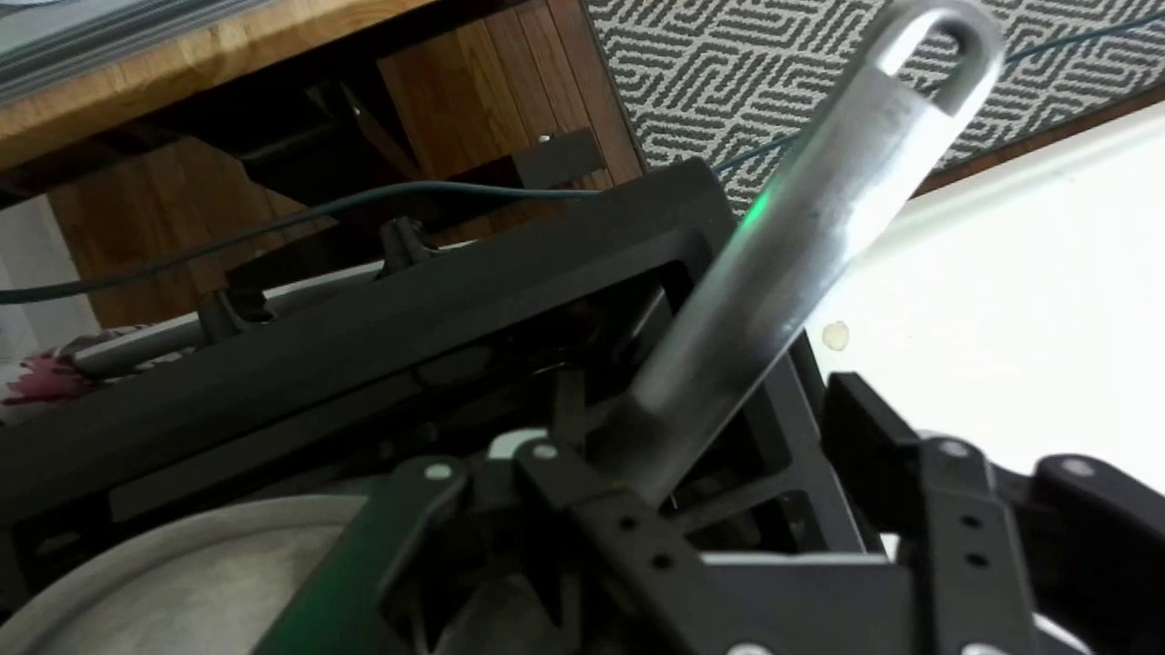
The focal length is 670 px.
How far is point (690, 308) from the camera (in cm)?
15.1
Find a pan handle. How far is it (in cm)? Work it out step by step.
Position in the image: (802, 241)
Edges: (750, 211), (841, 272)
Size in pixels = sqrt((841 - 750)^2 + (272 - 211)^2) = 110 px
Actual size ≈ 2.3 cm
Distance from the camera = focal length * actual size / size in pixels = 670 * 2.3 / 110 = 14.0 cm
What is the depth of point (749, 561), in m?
0.095
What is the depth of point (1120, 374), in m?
0.306
